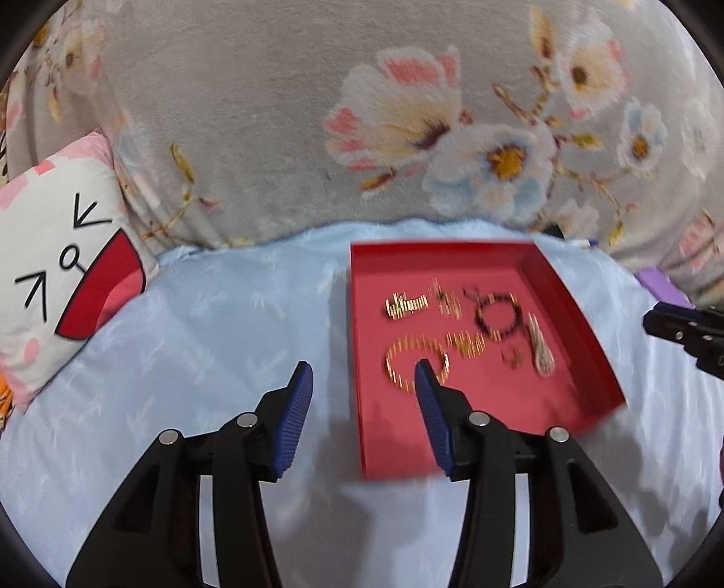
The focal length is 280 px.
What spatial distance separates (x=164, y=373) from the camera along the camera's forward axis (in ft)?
0.778

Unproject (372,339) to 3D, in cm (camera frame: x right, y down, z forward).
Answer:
(1.0, 4.6, 27.3)

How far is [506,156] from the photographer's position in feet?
1.087

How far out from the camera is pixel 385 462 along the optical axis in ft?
0.614

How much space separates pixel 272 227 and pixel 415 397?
1.095 ft

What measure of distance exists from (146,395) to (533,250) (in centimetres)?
49.1

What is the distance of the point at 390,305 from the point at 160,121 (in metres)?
0.408

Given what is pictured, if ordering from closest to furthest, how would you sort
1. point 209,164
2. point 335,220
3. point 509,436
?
point 509,436 → point 209,164 → point 335,220

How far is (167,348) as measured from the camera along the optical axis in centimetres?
26.0

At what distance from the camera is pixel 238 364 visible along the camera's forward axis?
25.3cm

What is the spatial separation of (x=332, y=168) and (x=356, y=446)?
0.335 metres

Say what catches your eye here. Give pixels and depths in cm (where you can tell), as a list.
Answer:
- cat-face pillow [59,267]
- gold bangle [401,362]
- silver chain [541,351]
- shallow red tray [389,434]: 20.4 cm
- dark beaded bracelet [498,319]
- grey floral blanket [317,113]: 29.2 cm

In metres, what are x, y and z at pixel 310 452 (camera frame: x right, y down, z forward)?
(-0.041, 0.126, 0.192)

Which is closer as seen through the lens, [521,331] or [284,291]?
[521,331]

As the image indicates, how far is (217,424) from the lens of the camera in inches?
8.01

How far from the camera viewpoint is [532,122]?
0.925ft

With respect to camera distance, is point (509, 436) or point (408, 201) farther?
point (408, 201)

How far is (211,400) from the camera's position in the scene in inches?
8.71
